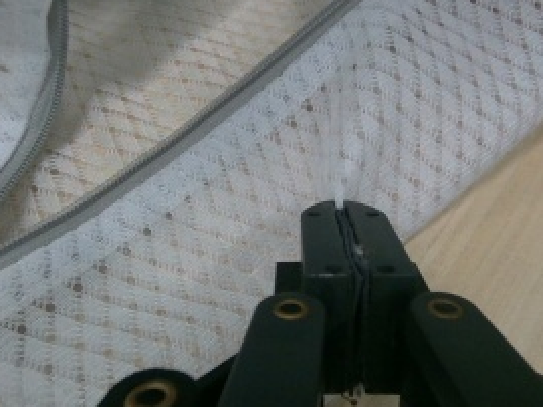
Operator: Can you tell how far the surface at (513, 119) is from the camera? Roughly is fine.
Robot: 13 cm
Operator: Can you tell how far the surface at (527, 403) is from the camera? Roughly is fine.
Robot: 5 cm
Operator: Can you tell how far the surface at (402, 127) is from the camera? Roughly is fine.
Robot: 12 cm
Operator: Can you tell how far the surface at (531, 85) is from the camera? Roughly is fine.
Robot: 13 cm
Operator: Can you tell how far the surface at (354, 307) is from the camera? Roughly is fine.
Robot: 7 cm
